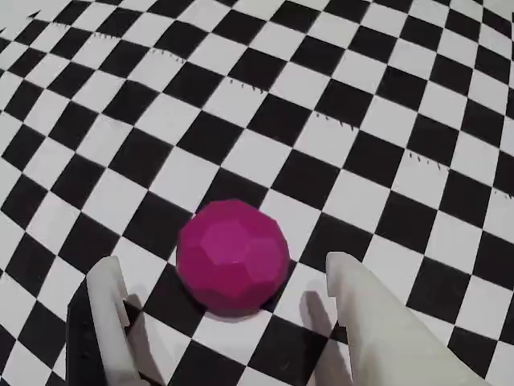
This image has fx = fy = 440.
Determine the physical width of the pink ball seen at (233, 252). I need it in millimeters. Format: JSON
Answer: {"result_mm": 31}
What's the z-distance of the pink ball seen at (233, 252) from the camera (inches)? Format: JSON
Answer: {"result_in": 4.5}
